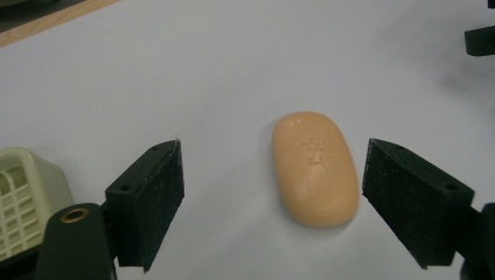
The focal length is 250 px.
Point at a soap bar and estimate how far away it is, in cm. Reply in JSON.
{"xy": [315, 169], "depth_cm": 17.4}
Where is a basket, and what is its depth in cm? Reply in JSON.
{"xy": [23, 198], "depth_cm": 17.4}
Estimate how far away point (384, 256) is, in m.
0.167
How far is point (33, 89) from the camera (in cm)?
25.0
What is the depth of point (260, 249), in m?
0.170
